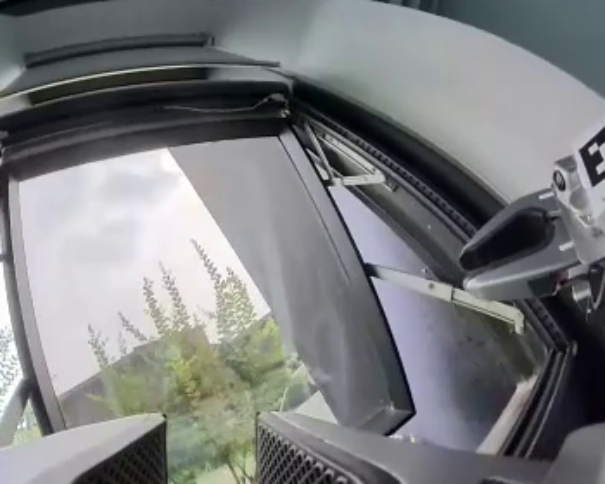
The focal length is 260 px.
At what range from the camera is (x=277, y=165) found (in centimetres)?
66.3

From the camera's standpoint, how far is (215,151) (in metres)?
0.586

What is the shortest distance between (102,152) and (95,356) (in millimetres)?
413

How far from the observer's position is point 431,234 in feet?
1.591

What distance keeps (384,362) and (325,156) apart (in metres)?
0.493

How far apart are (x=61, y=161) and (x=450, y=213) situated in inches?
28.07

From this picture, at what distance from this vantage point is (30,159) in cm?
32.9

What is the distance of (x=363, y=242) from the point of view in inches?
24.17

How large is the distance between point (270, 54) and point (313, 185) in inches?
18.67

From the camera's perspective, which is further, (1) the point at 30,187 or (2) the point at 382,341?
(2) the point at 382,341

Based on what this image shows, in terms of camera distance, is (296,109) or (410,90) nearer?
(410,90)

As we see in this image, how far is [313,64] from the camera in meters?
0.645

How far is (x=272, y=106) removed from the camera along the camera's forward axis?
0.641 meters

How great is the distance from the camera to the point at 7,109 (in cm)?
30.1

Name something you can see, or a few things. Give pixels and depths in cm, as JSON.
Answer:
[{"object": "dark horizontal bar", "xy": [149, 123], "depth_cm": 46.7}]

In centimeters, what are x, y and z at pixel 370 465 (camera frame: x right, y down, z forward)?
(2.4, 6.3, 6.1)

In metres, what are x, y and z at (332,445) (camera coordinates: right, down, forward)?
(0.014, 0.066, 0.074)

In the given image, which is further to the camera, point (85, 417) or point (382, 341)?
point (382, 341)
